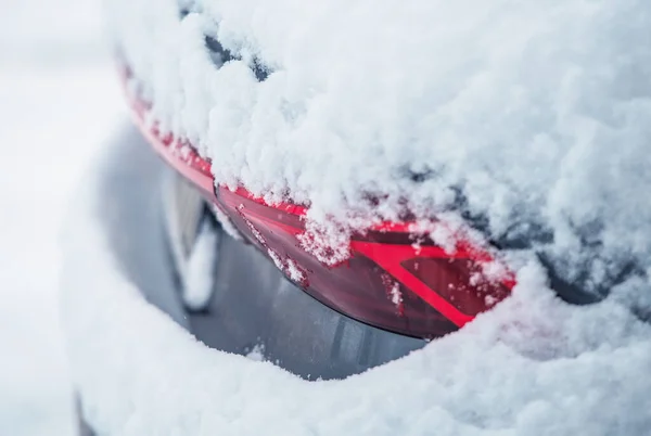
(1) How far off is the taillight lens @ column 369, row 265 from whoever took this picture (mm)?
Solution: roughly 1472 mm
